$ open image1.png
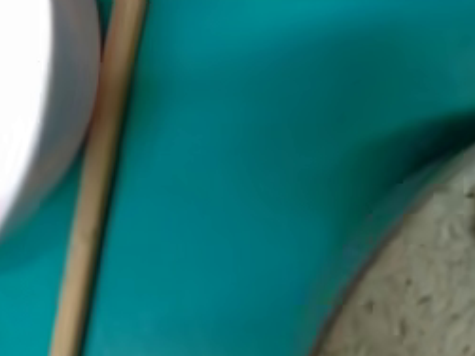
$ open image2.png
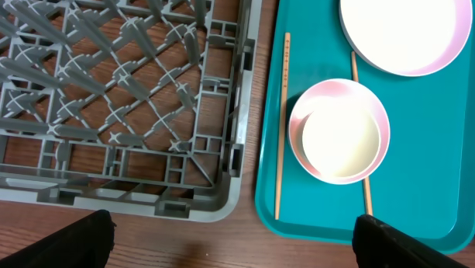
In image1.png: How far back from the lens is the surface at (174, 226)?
The camera sees the surface at (174, 226) at a depth of 151 mm.
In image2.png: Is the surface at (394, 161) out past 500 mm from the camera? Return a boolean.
False
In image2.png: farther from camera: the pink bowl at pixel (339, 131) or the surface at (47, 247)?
Of the pink bowl at pixel (339, 131) and the surface at (47, 247), the one with the larger depth is the pink bowl at pixel (339, 131).
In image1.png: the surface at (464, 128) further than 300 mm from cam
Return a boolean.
False
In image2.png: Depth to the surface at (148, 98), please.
From the lens, the surface at (148, 98) is about 303 mm away.
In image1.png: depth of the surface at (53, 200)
The surface at (53, 200) lies at roughly 156 mm from the camera.
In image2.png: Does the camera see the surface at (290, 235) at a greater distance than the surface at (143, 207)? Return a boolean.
True
